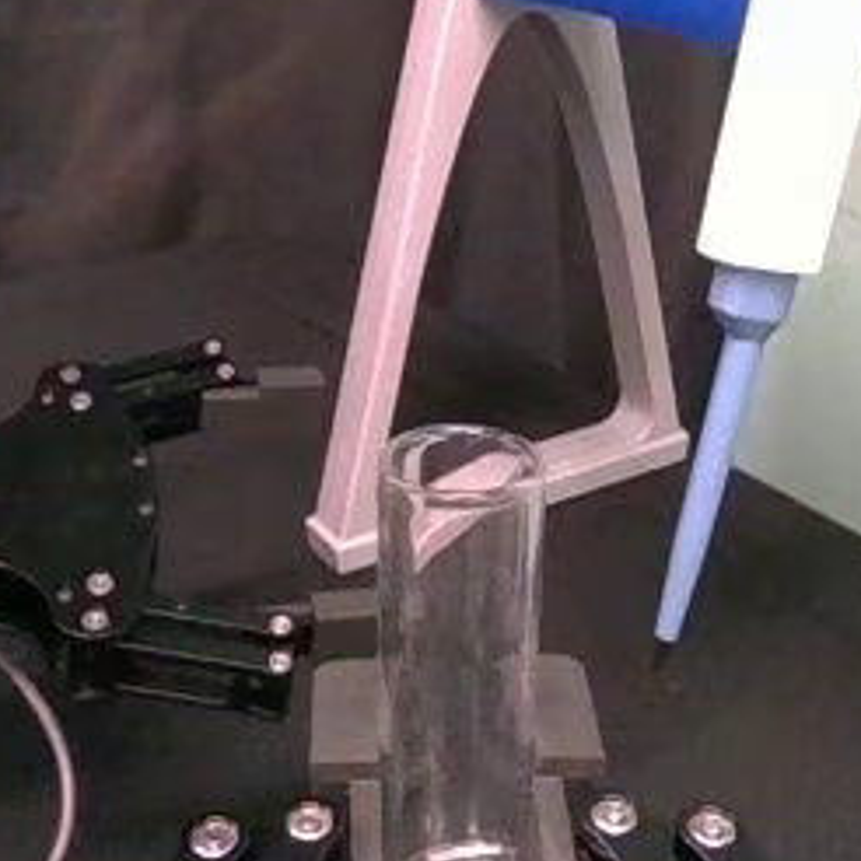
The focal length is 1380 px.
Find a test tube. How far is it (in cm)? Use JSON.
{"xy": [428, 512], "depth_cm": 13.3}
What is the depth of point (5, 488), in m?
0.333
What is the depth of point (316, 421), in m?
0.612
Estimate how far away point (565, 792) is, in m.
0.142
